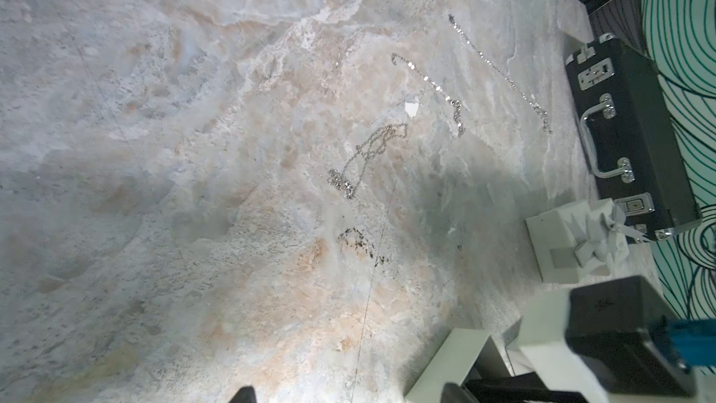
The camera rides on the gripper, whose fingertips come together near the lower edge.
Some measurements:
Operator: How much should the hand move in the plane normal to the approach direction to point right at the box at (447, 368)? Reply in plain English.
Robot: Aligning the claw with the box at (447, 368) in gripper coordinates takes 73 mm right and 96 mm down.
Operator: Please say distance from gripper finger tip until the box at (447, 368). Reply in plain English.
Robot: Measured from the fingertips, the box at (447, 368) is 149 mm away.
